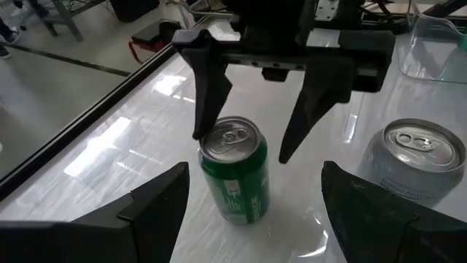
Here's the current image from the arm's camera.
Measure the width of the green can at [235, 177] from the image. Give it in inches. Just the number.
2.3
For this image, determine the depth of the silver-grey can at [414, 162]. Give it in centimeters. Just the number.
17.2
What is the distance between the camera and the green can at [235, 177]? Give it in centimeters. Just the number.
19.9
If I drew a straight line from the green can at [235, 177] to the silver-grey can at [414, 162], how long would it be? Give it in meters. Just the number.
0.136
